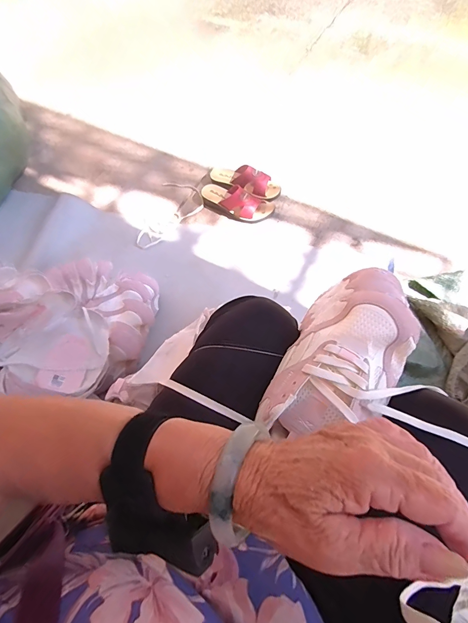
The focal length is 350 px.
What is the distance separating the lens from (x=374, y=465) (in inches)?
6.55

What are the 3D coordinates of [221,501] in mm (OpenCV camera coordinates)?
(-7, 98, 183)

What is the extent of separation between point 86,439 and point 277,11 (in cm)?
200.6

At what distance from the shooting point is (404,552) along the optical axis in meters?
0.156

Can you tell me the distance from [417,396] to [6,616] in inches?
14.38

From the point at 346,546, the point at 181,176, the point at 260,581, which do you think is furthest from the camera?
the point at 181,176

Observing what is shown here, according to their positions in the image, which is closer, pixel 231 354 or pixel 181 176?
pixel 231 354

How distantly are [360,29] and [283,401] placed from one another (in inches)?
69.63

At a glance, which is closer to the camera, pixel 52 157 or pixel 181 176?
pixel 181 176

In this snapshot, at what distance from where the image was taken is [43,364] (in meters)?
0.684

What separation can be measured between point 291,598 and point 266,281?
2.381 ft

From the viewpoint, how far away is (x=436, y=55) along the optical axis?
52.25 inches

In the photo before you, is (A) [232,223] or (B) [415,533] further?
(A) [232,223]

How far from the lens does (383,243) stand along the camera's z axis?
3.213ft

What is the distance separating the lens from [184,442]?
0.204 metres

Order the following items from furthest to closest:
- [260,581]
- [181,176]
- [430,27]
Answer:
[430,27], [181,176], [260,581]

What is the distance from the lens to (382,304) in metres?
0.346

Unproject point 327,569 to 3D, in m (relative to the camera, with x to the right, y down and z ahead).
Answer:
(0.041, 0.114, 0.158)

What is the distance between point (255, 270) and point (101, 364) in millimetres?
470

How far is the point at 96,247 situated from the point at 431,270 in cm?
91.6

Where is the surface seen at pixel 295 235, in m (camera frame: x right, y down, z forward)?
(0.176, -0.221, 1.006)

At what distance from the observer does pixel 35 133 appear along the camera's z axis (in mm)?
1272

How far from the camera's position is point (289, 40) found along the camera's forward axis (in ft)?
4.857
